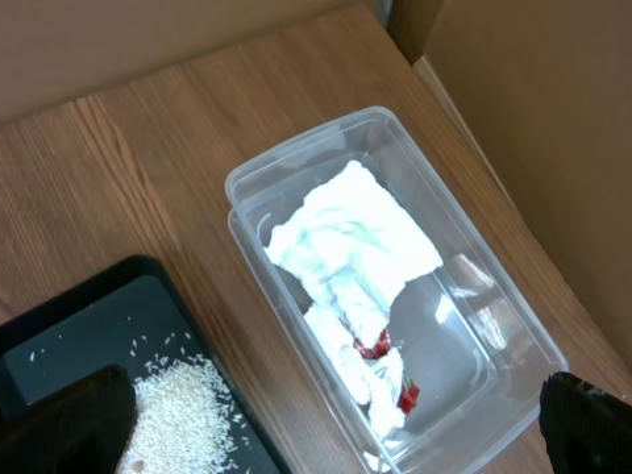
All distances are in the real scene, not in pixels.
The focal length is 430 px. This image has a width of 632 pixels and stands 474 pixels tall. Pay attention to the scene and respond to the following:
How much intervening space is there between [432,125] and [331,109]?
0.138m

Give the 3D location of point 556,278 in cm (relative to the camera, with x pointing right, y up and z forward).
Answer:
(30.3, -5.2, 51.9)

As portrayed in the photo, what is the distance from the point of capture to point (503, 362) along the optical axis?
451mm

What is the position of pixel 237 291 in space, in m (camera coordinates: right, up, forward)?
(-0.081, -0.057, 0.452)

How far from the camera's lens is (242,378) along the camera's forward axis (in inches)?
16.75

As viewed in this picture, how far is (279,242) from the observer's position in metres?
0.459

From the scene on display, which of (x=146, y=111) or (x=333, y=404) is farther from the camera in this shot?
(x=146, y=111)

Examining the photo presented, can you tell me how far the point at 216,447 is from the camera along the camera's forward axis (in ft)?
1.309

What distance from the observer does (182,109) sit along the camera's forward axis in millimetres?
507

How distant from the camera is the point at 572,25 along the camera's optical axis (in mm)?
411

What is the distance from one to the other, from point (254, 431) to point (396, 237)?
24.1cm

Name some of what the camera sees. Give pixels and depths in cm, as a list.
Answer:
- tub (393,275): 44.1 cm

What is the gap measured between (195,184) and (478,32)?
0.394 metres

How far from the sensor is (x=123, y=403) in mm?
94

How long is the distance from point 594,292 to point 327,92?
1.377 ft

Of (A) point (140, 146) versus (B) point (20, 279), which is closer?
(B) point (20, 279)

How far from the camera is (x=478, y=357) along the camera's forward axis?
0.467 m

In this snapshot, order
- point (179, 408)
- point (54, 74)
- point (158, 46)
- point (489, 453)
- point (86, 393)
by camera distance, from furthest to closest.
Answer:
1. point (158, 46)
2. point (54, 74)
3. point (179, 408)
4. point (489, 453)
5. point (86, 393)
